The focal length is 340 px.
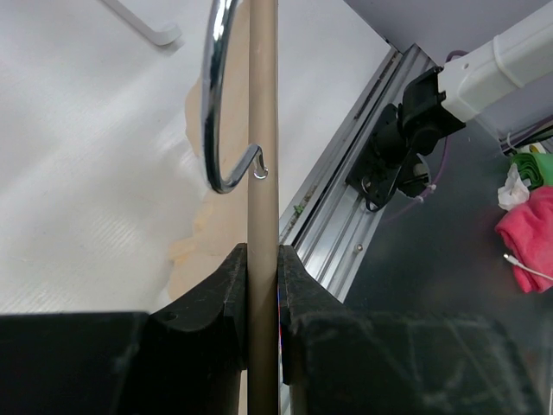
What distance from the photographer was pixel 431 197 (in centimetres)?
57.6

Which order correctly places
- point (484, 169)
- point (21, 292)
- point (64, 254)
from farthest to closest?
1. point (484, 169)
2. point (64, 254)
3. point (21, 292)

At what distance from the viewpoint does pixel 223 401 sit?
7.6 centimetres

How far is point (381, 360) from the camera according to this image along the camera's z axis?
1.23 inches

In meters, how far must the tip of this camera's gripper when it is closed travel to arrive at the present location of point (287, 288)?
0.058

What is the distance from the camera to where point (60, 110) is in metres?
0.358

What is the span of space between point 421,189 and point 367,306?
0.228 meters

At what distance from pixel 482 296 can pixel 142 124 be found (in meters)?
0.579

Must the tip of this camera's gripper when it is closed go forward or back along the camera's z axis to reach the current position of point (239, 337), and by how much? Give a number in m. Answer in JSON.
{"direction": "back", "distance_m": 0.053}

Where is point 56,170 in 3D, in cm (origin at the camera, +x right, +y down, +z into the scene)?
(-22.5, -4.2, 33.9)

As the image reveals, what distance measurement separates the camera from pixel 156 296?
345mm

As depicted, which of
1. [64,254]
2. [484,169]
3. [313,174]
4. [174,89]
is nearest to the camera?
[64,254]

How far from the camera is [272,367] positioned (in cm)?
10.4

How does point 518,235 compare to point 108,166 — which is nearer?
point 108,166

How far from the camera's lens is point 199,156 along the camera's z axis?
41.2 centimetres

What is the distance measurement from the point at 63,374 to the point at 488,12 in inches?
30.97

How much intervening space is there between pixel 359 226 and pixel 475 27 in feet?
1.524

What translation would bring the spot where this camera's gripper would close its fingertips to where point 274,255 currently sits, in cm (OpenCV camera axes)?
(0.4, -0.2, -3.6)

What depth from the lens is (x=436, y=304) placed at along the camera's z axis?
1.662ft

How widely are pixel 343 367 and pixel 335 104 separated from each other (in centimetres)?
55.3

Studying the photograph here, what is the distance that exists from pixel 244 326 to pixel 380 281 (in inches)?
15.80

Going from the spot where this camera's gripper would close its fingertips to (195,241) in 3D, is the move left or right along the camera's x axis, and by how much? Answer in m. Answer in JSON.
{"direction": "left", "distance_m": 0.087}

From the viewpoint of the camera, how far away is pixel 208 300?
0.278 ft

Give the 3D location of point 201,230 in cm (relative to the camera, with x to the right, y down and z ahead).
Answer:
(-8.8, 2.0, 38.5)

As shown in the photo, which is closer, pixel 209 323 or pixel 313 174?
pixel 209 323

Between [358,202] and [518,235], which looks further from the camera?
[518,235]

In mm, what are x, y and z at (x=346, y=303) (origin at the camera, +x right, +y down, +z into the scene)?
(88, 119, 438)
